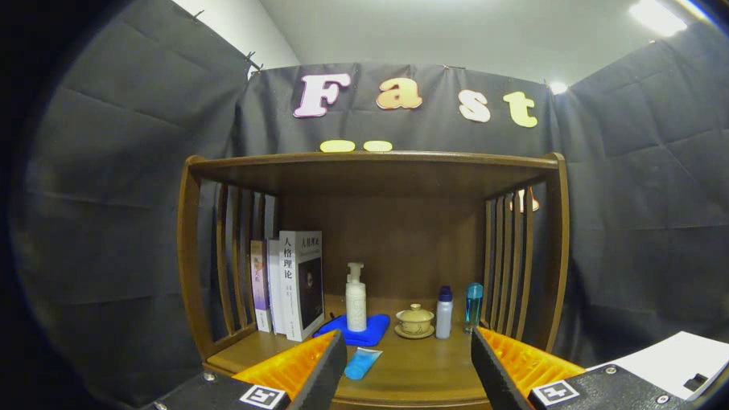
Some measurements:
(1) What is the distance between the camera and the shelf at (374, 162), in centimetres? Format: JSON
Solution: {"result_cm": 31}
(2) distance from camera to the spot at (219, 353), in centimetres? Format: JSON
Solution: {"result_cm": 36}
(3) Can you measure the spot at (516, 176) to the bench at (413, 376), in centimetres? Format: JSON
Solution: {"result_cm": 39}
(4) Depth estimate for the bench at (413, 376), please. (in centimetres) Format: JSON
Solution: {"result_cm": 33}
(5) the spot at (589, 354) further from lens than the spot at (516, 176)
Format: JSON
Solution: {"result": true}
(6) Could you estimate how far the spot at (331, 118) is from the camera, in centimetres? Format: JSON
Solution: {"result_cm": 123}
